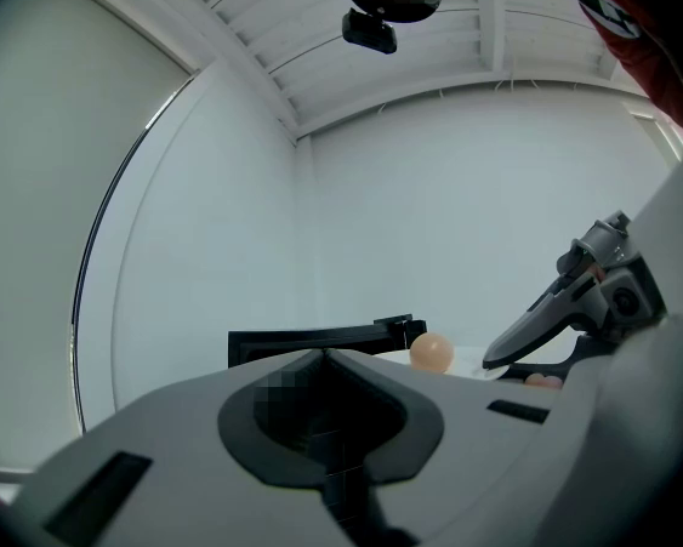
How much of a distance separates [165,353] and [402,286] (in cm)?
109.6

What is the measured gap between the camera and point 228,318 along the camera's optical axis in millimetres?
673

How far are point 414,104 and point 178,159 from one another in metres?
2.00

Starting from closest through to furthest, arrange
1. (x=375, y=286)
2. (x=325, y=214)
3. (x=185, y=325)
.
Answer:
1. (x=185, y=325)
2. (x=375, y=286)
3. (x=325, y=214)

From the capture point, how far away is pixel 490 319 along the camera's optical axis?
81.2cm

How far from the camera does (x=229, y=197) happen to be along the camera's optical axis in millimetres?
726

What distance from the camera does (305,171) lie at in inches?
51.53

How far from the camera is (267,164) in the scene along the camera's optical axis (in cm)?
101.5

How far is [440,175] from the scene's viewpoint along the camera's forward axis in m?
1.09

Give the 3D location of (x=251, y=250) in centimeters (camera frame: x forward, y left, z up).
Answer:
(84.2, 44.6, 11.3)

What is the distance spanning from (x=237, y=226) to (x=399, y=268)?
900mm

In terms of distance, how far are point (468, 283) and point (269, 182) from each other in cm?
130.8

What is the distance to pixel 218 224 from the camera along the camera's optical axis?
0.66 meters

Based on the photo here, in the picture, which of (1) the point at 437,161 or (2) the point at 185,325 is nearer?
(2) the point at 185,325

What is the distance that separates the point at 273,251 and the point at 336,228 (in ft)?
1.59

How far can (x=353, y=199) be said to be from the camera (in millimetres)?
1276

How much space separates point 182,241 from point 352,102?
5.895 feet

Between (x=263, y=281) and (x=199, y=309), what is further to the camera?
(x=263, y=281)

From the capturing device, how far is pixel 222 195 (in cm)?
68.6

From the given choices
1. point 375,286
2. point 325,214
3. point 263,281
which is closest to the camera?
point 263,281

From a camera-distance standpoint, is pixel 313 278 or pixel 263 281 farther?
pixel 313 278

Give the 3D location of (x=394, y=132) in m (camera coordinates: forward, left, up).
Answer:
(1.306, -0.483, 1.198)

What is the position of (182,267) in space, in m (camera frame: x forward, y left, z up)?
(0.505, 0.550, 0.014)
